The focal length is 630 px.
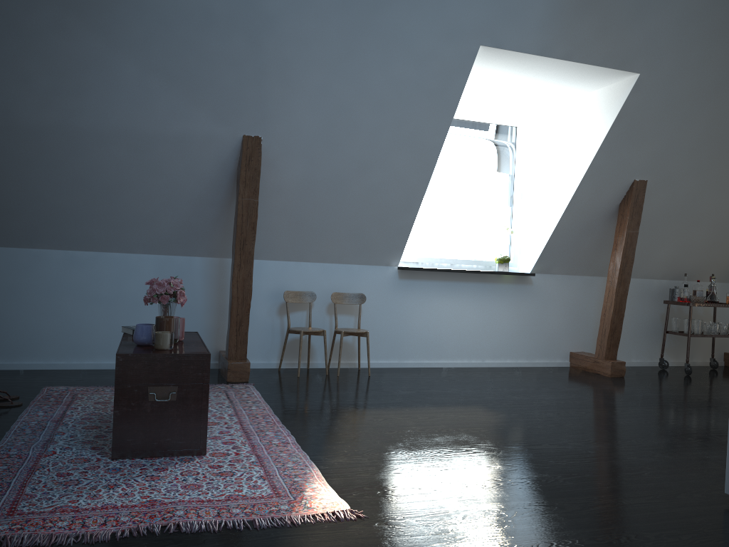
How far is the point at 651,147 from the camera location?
5.60 metres

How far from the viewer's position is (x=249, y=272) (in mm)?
4873

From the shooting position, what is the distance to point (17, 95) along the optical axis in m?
4.13

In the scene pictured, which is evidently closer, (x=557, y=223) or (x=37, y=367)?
(x=37, y=367)

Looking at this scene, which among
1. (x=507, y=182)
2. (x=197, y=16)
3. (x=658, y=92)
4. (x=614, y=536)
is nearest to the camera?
(x=614, y=536)

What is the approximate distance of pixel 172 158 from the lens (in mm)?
4680

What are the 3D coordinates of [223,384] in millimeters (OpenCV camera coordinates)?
(-1061, 831, 4738)

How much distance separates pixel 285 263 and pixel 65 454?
9.55 feet

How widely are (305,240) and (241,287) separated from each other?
847 millimetres

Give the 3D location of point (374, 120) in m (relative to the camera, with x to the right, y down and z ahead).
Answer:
(0.08, -1.17, 4.83)

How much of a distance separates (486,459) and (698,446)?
138 centimetres

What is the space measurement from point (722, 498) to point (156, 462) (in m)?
2.53

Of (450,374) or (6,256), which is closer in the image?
(6,256)

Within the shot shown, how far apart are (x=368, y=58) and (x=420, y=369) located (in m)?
2.87

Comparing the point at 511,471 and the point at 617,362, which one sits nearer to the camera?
the point at 511,471

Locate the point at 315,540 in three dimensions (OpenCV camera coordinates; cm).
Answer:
(-17, 91, 216)

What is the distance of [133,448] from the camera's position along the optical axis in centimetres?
292

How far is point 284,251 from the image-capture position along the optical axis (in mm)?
5519

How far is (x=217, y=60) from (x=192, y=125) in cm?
52

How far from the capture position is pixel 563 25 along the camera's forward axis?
4621 millimetres

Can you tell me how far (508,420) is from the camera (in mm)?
4048

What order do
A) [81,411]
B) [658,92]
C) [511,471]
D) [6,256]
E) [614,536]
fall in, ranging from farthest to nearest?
[658,92]
[6,256]
[81,411]
[511,471]
[614,536]

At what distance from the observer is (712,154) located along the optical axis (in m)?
5.82
